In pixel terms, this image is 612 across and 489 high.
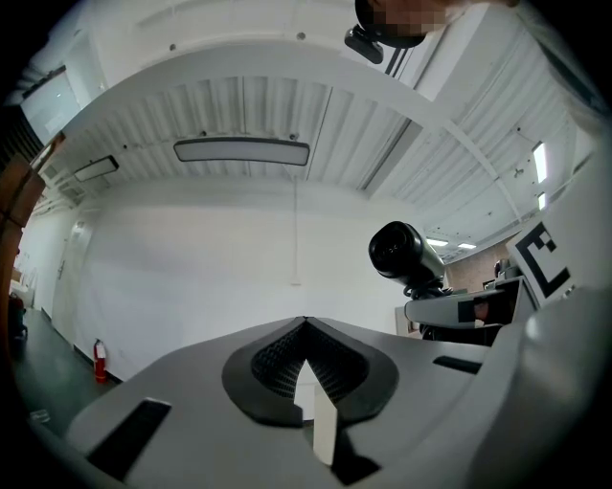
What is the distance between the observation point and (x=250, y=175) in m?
1.641

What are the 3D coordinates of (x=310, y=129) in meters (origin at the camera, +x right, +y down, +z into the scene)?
(0.046, -1.101, 1.169)

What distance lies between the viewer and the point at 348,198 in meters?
1.780

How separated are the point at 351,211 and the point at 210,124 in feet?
5.905

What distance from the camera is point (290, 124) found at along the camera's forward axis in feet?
3.671

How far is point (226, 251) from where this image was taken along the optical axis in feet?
4.024

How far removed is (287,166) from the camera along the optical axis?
1.544 metres

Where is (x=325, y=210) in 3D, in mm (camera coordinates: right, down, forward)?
(220, -397, 1625)

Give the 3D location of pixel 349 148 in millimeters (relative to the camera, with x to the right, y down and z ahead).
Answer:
(460, -1025, 1346)

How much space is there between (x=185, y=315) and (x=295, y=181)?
183.2 cm

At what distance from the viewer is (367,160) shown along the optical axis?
4.794 feet

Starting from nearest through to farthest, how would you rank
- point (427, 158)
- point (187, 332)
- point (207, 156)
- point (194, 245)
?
point (187, 332), point (207, 156), point (194, 245), point (427, 158)

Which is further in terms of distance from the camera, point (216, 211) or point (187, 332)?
point (216, 211)

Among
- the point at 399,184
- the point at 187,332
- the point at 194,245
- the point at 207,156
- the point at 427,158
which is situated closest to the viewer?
the point at 187,332

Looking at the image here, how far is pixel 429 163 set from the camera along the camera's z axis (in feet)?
4.521

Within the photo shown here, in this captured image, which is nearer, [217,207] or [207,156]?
[207,156]

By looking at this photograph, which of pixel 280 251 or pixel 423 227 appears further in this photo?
pixel 423 227

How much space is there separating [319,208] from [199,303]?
1520 millimetres

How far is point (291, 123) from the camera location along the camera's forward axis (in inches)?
43.80

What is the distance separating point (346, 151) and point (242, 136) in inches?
42.79

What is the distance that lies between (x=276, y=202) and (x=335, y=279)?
3.372 ft

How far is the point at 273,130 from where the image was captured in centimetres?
115.9

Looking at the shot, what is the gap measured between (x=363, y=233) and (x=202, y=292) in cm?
172.4
